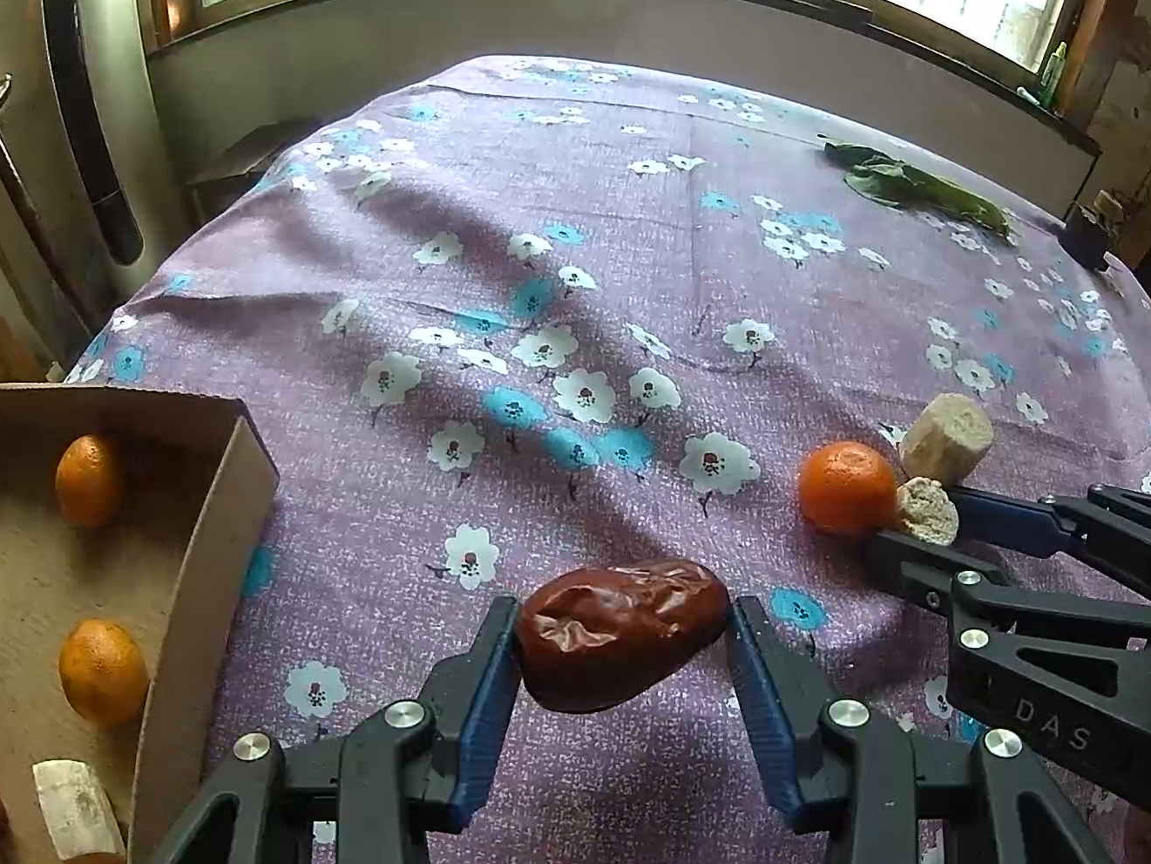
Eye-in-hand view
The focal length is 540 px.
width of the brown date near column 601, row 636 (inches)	1.0
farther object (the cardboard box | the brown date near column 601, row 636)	cardboard box
